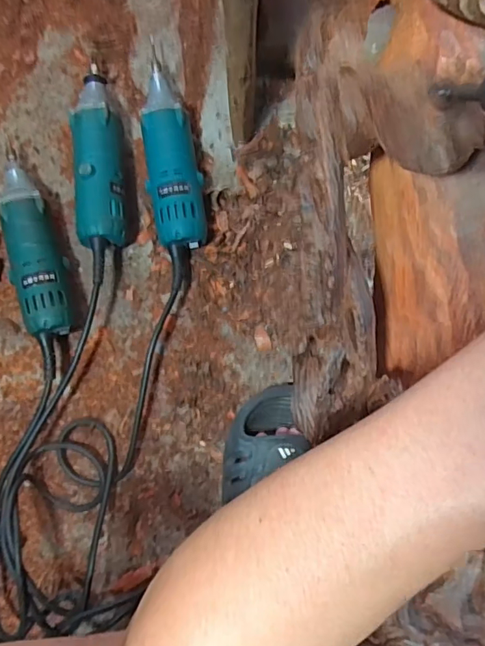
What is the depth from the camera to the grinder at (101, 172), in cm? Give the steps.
Edges: (94, 66), (102, 252)
Actual size parallel to the image plane: about 20.1 cm
Size in pixels = sqrt((102 - 94)^2 + (252 - 66)^2) = 186 px
Focal length: about 490 px
Depth = focal length * actual size / size in pixels = 490 * 20.1 / 186 = 53.0 cm
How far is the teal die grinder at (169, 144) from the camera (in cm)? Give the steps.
Edges: (152, 39), (199, 247)
Actual size parallel to the image plane: about 23.1 cm
Size in pixels = sqrt((199 - 152)^2 + (247 - 39)^2) = 213 px
Depth = focal length * actual size / size in pixels = 490 * 23.1 / 213 = 53.1 cm
